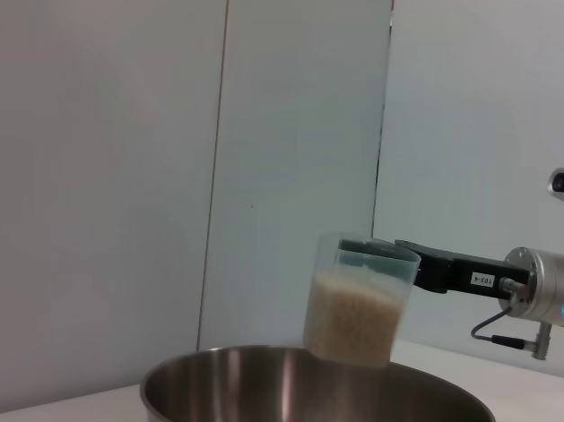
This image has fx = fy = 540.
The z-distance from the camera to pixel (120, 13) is 54.6 centimetres.
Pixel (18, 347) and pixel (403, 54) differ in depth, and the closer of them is pixel (18, 347).
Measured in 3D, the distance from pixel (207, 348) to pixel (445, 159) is 47.2 centimetres.
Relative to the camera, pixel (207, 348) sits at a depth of 68.6 centimetres.
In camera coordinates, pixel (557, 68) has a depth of 76.4 centimetres.
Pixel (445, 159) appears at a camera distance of 87.3 centimetres.
